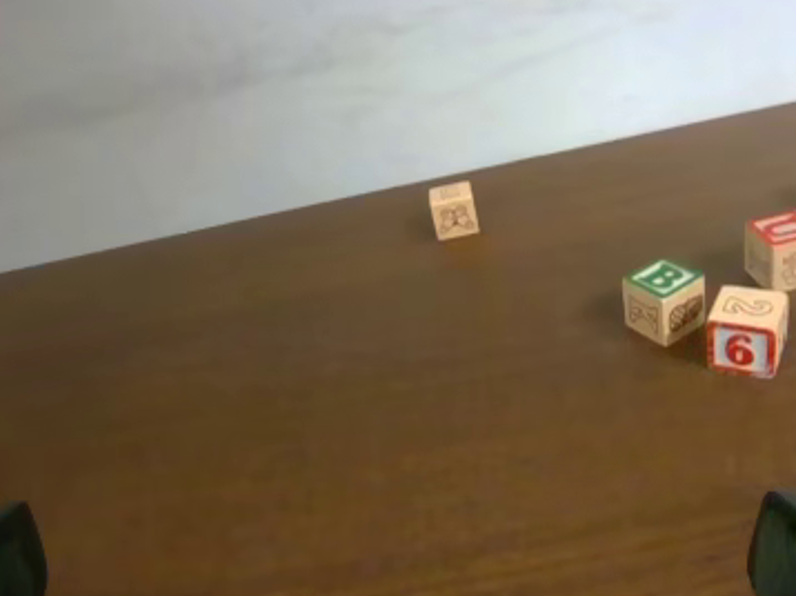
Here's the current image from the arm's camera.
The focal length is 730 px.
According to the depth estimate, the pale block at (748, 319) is 13 in from the camera.
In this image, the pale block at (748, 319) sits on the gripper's right.
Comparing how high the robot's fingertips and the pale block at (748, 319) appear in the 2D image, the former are lower.
